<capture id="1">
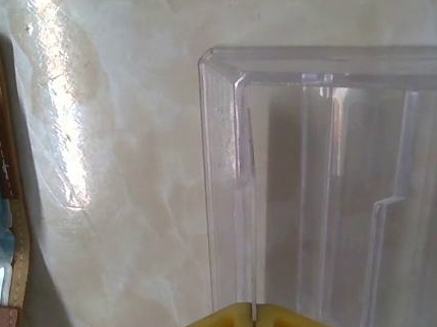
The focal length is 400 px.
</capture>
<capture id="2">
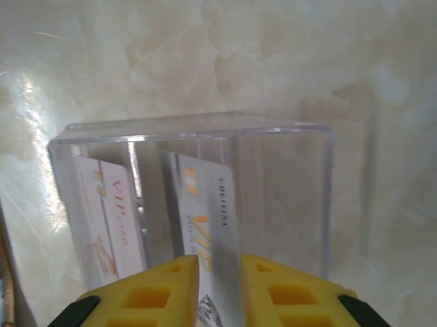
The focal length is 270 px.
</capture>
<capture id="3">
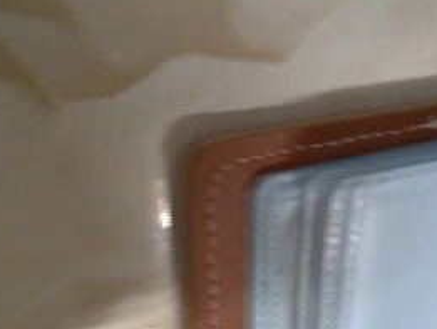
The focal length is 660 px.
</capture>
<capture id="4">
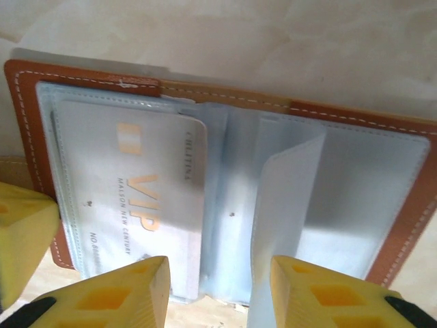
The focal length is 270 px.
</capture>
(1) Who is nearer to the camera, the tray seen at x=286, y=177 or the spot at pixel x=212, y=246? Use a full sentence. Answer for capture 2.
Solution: Of the tray seen at x=286, y=177 and the spot at pixel x=212, y=246, the shallower in depth is the spot at pixel x=212, y=246.
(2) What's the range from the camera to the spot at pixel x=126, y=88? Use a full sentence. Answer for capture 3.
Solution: The camera depth at the spot at pixel x=126, y=88 is 3.6 in.
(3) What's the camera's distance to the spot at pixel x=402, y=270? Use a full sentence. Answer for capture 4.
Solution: The camera sees the spot at pixel x=402, y=270 at a depth of 4.7 in.
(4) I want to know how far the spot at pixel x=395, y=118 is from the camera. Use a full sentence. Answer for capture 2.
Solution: The z-distance from the camera to the spot at pixel x=395, y=118 is 5.8 in.
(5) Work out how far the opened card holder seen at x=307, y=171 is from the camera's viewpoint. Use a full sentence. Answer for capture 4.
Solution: The camera is separated from the opened card holder seen at x=307, y=171 by 3.9 in.
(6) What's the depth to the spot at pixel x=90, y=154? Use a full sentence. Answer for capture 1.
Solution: The distance from the camera to the spot at pixel x=90, y=154 is 5.7 in.
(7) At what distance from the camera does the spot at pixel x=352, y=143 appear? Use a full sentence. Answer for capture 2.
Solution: Seen from the camera, the spot at pixel x=352, y=143 lies at a depth of 5.9 in.
